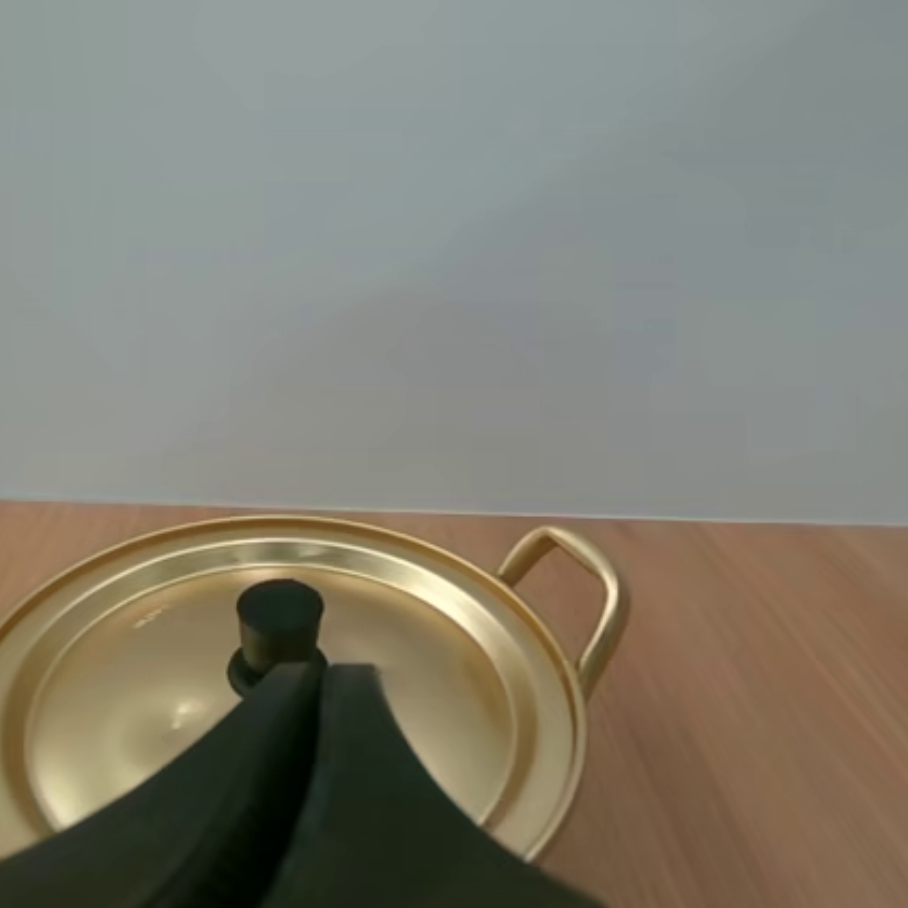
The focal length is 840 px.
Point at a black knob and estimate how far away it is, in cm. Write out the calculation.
Position in the image: (280, 612)
Endpoints: (240, 634), (315, 641)
Size in pixels = sqrt((315 - 240)^2 + (641 - 634)^2) = 75 px
Real size: about 1.9 cm
Distance from the camera = focal length * real size / size in pixels = 840 * 1.9 / 75 = 21.3 cm
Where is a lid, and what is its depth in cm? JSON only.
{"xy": [97, 681], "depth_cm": 22.9}
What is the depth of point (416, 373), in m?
0.411
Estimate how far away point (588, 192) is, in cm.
37.7
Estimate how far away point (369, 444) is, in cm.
42.7
